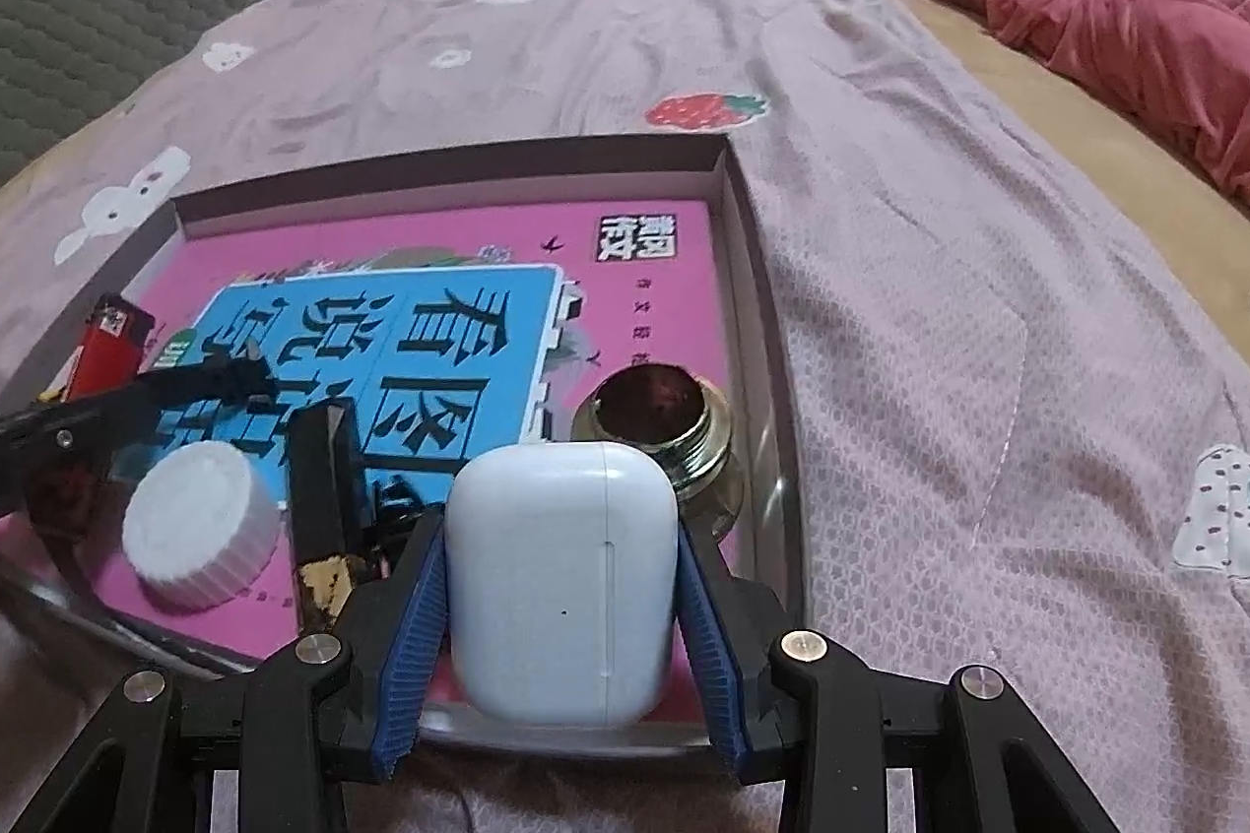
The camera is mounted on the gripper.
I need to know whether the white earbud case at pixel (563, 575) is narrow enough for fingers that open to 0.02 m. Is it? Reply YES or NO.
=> NO
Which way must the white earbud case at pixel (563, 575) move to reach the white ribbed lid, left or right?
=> left
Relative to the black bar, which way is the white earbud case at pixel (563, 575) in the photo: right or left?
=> right
